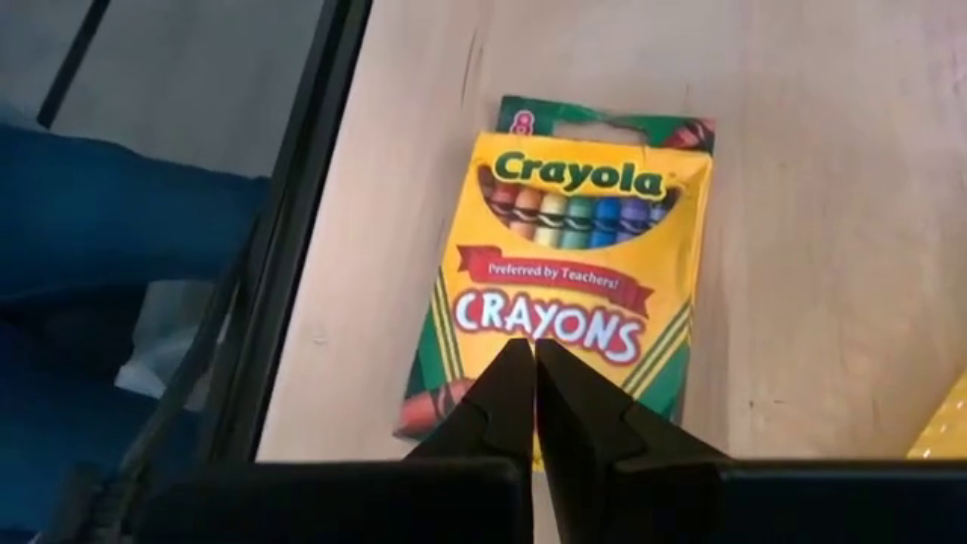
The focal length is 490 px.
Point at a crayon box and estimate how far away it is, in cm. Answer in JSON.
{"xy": [568, 266], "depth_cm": 13.6}
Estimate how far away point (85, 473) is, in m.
0.11
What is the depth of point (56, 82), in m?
1.46
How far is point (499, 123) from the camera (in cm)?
16.7
